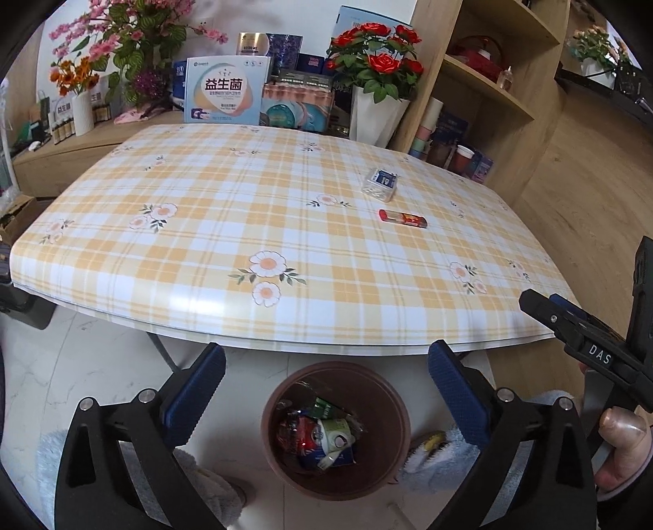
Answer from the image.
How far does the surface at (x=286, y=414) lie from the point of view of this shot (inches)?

20.4in

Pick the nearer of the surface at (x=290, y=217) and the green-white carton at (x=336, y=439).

the surface at (x=290, y=217)

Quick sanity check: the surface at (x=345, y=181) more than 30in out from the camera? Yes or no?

no

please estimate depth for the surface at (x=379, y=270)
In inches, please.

11.5in

